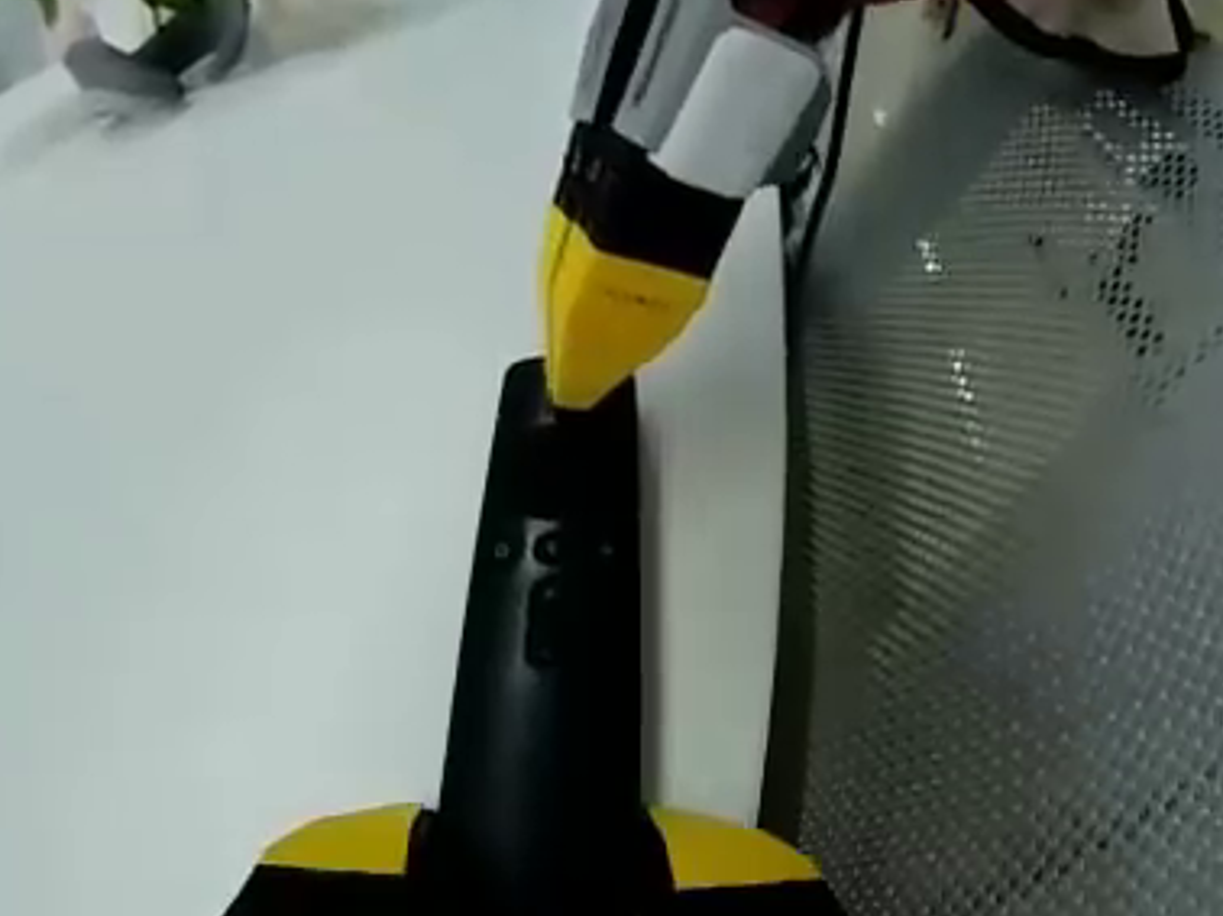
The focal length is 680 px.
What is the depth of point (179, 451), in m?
0.192
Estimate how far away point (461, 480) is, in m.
0.183
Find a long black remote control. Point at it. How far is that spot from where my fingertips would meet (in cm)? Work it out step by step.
Where the fingertips would meet: pixel (534, 734), depth ≈ 12.4 cm
Long black remote control: pixel (535, 836), depth ≈ 11.1 cm
Forward = object depth − fingertip depth = 11.1 − 12.4 = -1.3 cm
Right of the fingertips ≈ 0.0 cm
Down from the fingertips ≈ 1.6 cm
Straight-line distance = √(forward² + right² + down²) = √((-1.3)² + 0.0² + 1.6²) = 2.1 cm
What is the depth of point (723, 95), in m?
0.098
